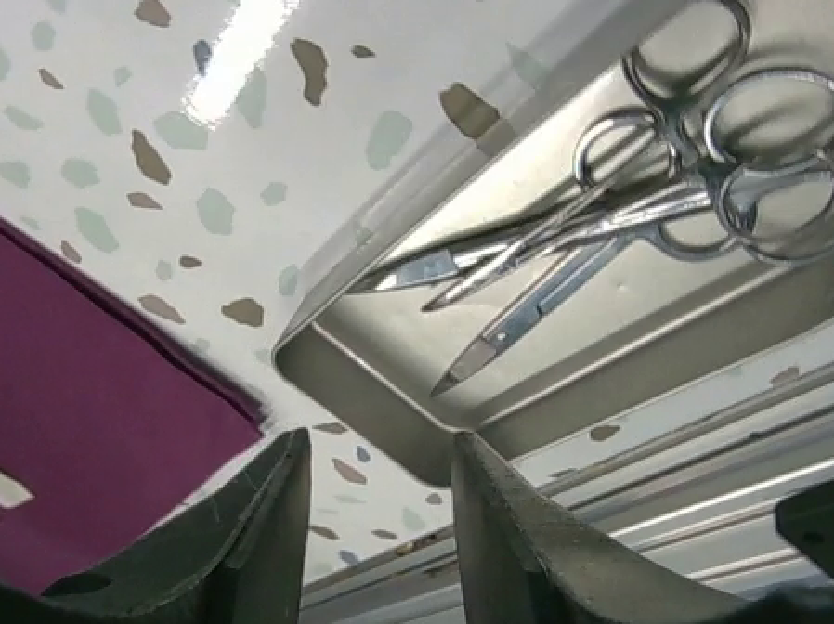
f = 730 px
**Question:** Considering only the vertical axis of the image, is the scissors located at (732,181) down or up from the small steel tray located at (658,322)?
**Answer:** Up.

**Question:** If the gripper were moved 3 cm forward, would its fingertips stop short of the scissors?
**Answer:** Yes.

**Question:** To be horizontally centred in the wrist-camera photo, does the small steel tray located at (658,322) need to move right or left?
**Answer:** Left.

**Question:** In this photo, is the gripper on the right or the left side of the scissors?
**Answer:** Left.

